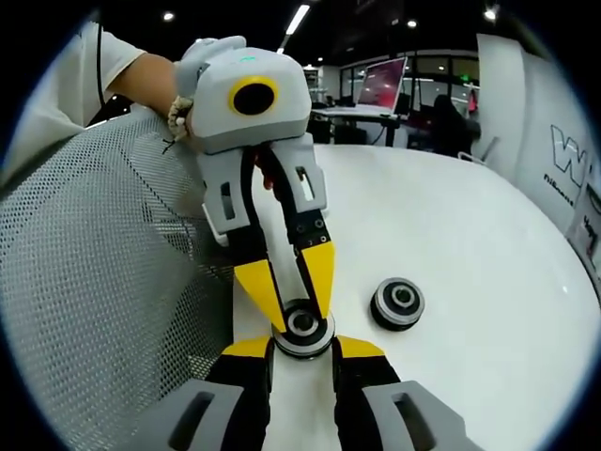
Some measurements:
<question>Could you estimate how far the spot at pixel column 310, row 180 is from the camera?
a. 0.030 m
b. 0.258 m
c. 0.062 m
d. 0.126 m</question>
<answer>d</answer>
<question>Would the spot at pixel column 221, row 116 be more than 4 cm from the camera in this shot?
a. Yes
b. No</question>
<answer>a</answer>
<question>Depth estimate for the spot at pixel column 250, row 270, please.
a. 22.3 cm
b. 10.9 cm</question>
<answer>b</answer>
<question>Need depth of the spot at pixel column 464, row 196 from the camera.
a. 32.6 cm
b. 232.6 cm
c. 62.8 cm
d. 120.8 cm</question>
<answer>a</answer>
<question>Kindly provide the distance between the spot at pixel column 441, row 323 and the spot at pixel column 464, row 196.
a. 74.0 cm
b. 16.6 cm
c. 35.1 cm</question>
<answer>c</answer>
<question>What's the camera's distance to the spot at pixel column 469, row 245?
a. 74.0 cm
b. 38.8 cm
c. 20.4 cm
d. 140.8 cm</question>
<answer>c</answer>
